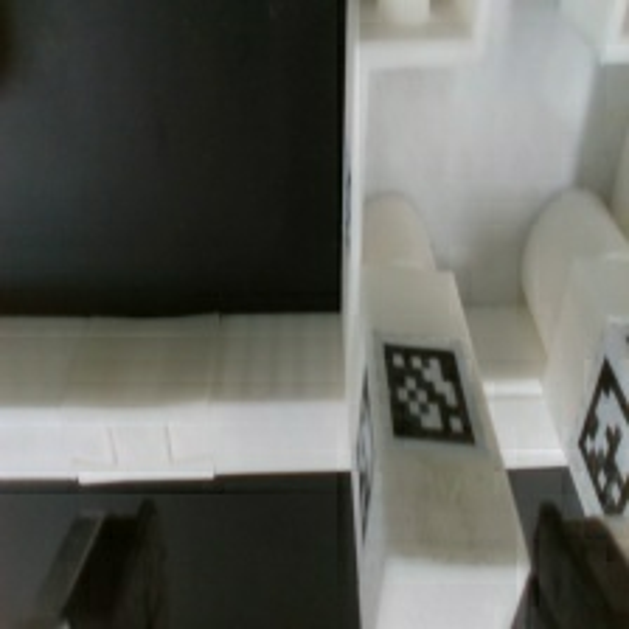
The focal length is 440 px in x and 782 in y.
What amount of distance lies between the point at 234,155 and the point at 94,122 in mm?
47

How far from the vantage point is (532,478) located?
20.9 centimetres

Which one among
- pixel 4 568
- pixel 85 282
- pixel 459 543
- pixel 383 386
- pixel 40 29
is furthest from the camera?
pixel 4 568

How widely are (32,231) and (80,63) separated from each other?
45 mm

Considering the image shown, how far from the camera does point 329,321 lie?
6.97 inches

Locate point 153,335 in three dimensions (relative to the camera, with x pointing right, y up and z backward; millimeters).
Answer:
(-65, -6, -173)

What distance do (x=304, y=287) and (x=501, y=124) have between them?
7.8 centimetres

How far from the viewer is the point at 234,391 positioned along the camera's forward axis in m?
0.160

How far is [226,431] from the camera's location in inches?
6.32

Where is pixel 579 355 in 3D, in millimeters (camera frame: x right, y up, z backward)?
(80, -8, -136)

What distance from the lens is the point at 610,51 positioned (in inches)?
4.64

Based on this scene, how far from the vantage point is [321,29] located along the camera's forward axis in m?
0.142

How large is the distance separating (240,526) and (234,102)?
123 mm

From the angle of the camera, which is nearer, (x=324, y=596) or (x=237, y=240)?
(x=237, y=240)

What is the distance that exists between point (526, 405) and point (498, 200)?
43 millimetres

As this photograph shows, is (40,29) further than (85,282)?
No

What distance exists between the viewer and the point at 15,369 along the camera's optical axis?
0.163 meters

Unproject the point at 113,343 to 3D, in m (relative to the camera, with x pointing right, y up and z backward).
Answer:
(-0.079, -0.007, -0.171)

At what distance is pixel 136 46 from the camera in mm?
143

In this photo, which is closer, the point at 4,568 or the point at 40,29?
the point at 40,29

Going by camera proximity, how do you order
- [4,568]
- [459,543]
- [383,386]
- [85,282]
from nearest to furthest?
[459,543]
[383,386]
[85,282]
[4,568]

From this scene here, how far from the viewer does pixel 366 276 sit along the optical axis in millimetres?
136

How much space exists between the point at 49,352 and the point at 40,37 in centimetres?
6.5
